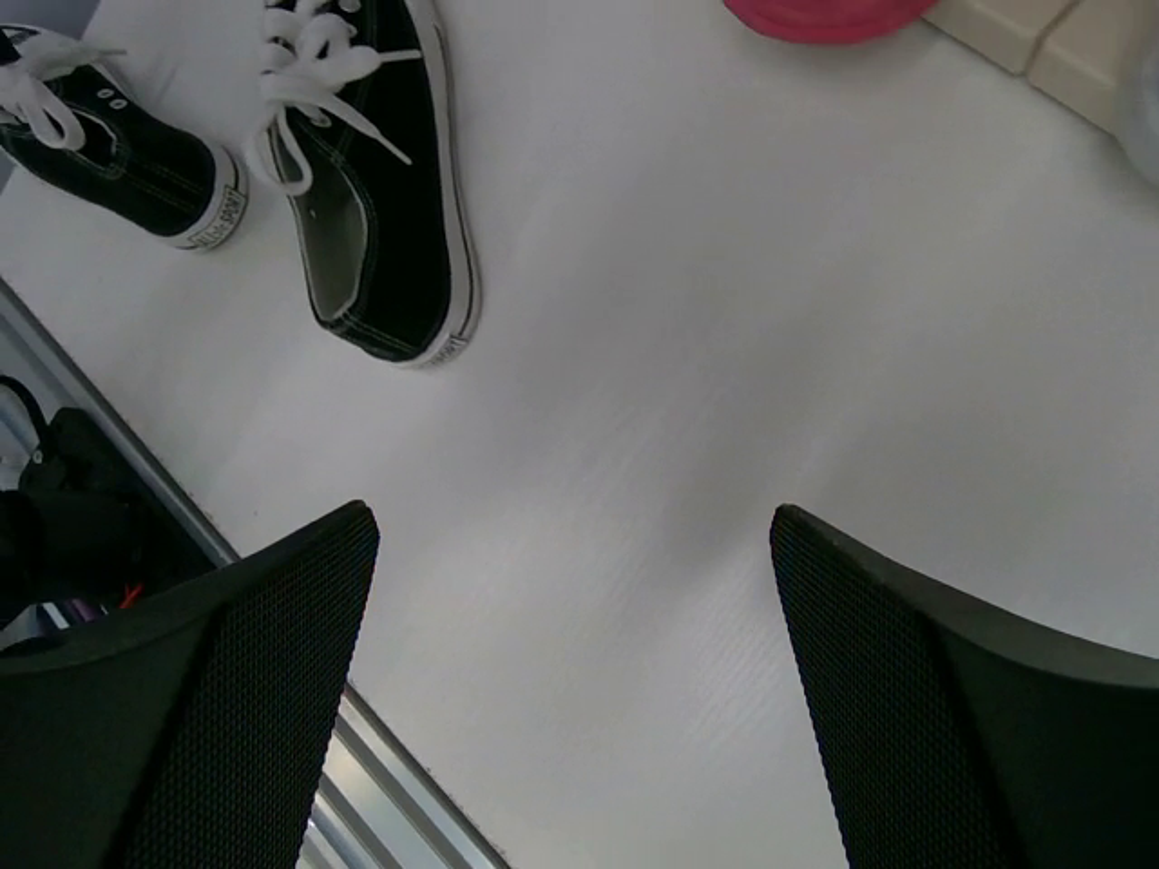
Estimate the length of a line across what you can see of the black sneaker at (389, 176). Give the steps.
Physical span ≈ 8.0 cm
Edge pixels: (285, 191), (453, 167)
Span in the image = √((453 − 285)² + (191 − 167)²) = 170 px
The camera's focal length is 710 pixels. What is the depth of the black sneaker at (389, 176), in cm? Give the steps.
Depth = focal length × physical span ÷ span in the image = 710 × 8.0 ÷ 170 = 33.4 cm
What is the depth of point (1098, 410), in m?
0.25
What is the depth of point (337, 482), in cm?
37.5
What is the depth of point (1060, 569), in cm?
25.2
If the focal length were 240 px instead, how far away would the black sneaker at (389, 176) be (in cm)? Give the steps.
Depth = focal length × physical span ÷ span in the image = 240 × 8.0 ÷ 170 = 11.3 cm
